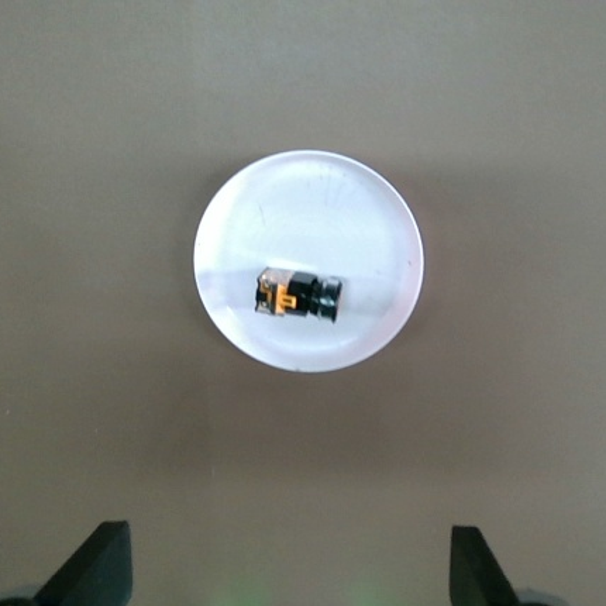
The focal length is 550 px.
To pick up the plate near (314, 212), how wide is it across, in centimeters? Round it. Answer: Just about 18 centimeters.
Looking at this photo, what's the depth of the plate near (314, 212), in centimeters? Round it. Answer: Estimated at 44 centimeters.
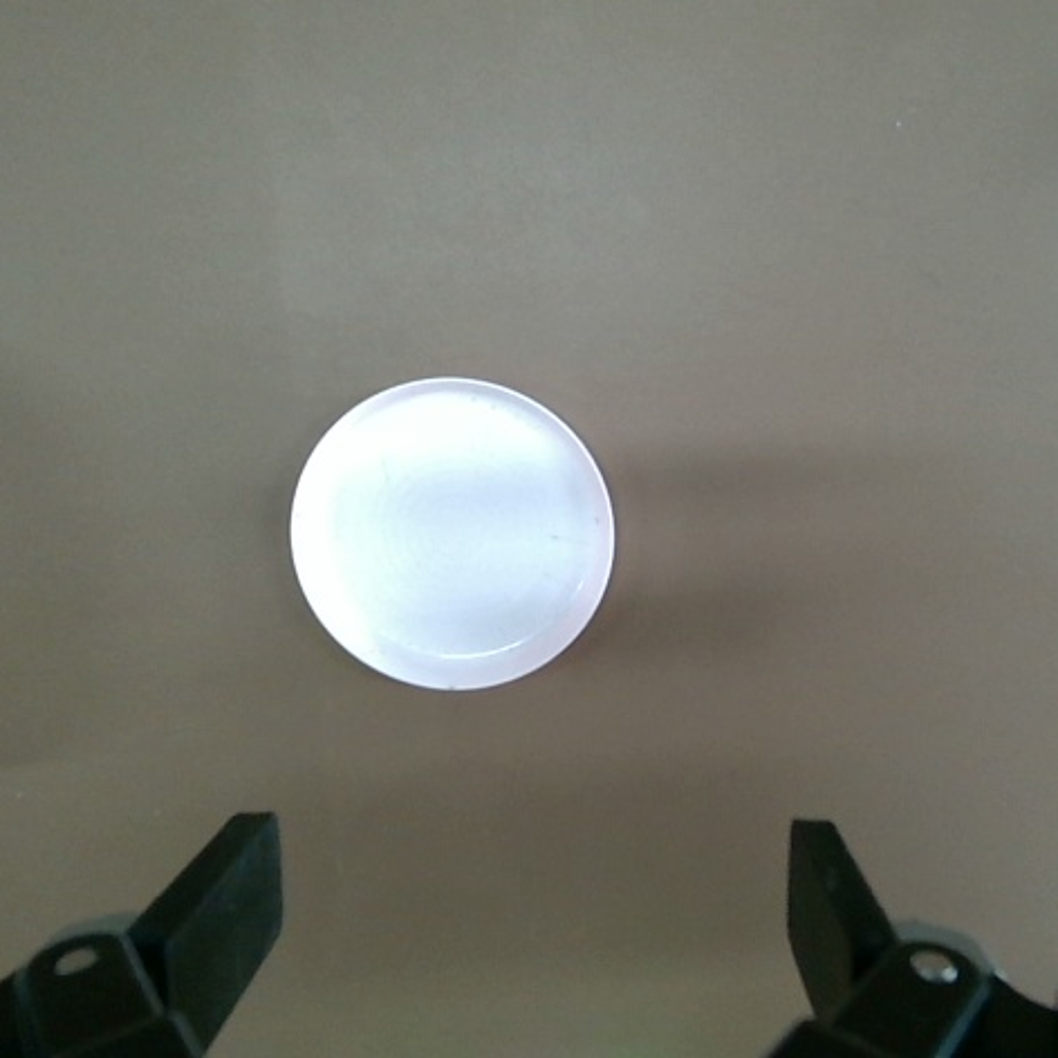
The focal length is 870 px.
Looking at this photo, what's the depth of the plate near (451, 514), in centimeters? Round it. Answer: Estimated at 51 centimeters.
